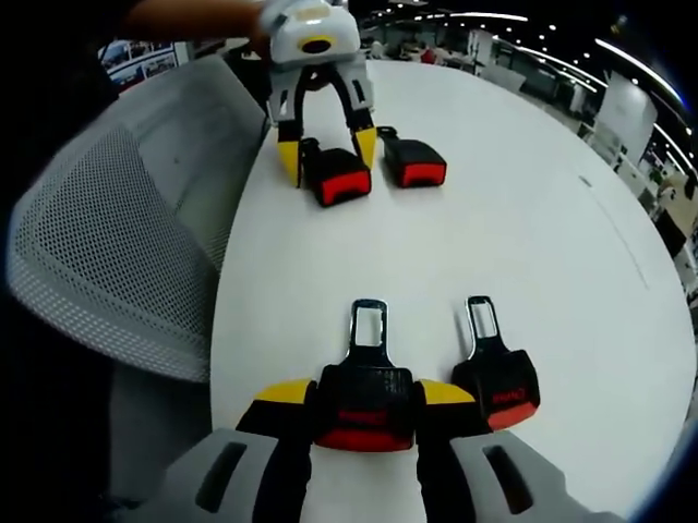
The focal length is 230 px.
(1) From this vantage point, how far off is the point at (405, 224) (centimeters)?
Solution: About 19.8cm
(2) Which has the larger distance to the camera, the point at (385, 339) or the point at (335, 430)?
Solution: The point at (385, 339)
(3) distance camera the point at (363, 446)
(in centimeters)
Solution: About 8.9cm
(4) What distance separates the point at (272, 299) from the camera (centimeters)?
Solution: About 16.2cm
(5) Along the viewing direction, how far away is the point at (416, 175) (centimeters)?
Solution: About 20.9cm
